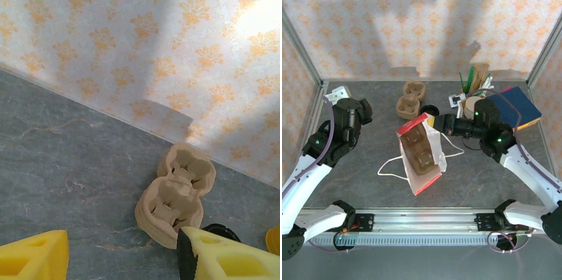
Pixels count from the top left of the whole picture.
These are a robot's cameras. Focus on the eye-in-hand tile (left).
Q: Check: the carrier at pixel x=176, y=195 lies to the left of the end effector? Write 1 for yes and 0 for no.
A: 0
Q: Would moving the gripper 0.8 meters in its pointing direction leave it still before the carrier at pixel x=176, y=195? Write 1 for yes and 0 for no.
A: 0
